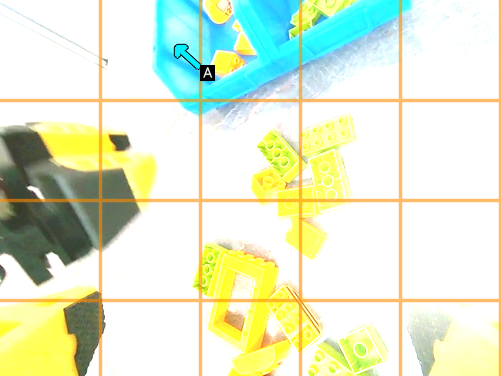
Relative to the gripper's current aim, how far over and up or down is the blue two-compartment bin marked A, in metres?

left: 0.114; up: 0.059

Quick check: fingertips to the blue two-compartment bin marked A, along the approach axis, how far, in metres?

0.426

